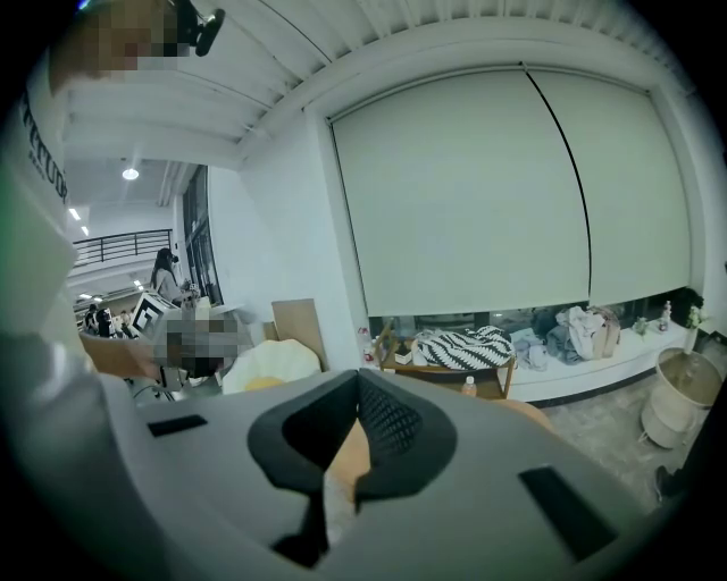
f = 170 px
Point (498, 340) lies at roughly 0.67 m from the camera.
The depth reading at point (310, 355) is 1.47 m.
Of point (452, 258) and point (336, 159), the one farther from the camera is point (336, 159).
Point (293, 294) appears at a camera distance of 1.54 m.
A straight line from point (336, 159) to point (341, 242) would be 0.77 m long.
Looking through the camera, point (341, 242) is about 1.26 m away.
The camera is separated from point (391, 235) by 1.23 m.
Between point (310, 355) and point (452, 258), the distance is 1.41 m.
